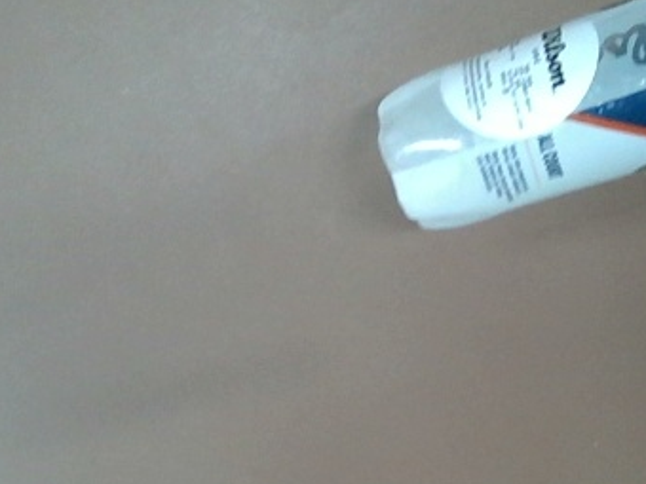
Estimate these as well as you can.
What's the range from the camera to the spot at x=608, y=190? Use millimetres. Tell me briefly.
Around 388 mm.
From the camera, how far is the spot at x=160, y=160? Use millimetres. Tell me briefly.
Approximately 449 mm.
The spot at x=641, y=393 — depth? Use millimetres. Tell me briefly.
Looks like 415 mm.
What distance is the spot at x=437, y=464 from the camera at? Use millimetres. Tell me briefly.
Approximately 464 mm.
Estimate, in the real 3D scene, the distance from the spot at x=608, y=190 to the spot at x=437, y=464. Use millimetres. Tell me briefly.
My estimate is 203 mm.
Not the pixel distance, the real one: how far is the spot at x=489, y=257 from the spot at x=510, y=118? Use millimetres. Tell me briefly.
roughly 112 mm
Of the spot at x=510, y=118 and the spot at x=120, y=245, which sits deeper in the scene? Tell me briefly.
The more distant is the spot at x=120, y=245.
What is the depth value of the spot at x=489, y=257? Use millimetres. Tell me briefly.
The depth is 415 mm.
